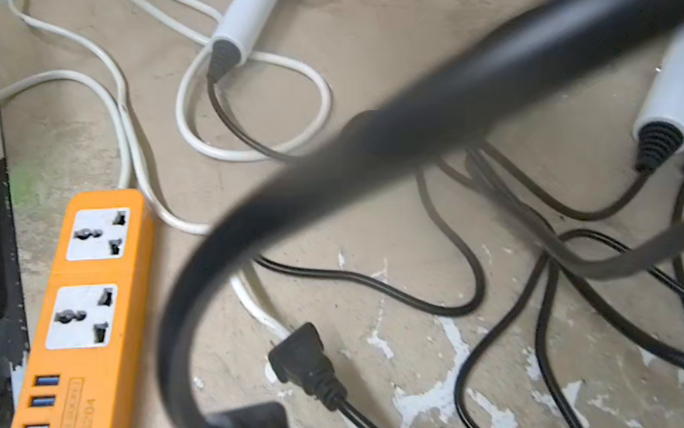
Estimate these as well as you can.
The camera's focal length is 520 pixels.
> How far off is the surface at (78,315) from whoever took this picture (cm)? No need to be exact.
In camera coordinates, the surface at (78,315) has a depth of 27 centimeters.
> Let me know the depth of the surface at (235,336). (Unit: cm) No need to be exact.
The z-distance from the camera to the surface at (235,336) is 30 centimeters.
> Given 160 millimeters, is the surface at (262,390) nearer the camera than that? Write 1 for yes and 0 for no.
0
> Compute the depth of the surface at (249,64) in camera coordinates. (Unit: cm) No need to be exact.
The surface at (249,64) has a depth from the camera of 43 centimeters.
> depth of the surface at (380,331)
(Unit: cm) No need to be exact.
From where the picture was taken, the surface at (380,331) is about 31 centimeters away.
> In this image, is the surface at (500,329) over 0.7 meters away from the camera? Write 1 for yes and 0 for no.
0
